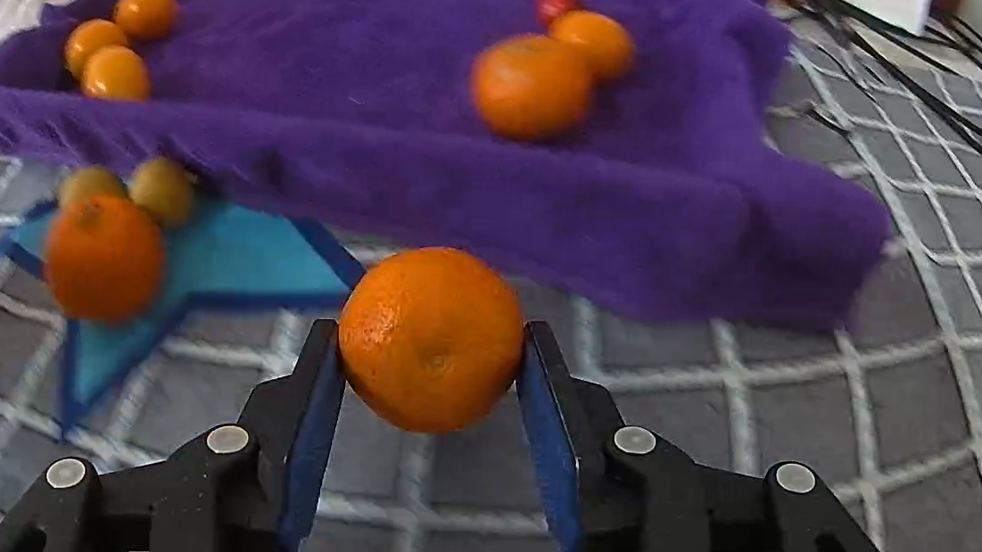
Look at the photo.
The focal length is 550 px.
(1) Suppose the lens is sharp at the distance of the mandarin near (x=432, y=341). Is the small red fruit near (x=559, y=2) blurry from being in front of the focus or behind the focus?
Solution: behind the focus
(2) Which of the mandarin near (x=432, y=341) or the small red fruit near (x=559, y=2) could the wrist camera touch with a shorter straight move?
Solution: the mandarin
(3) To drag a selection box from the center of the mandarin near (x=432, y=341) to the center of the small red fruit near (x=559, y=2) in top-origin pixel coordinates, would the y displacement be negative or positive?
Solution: negative
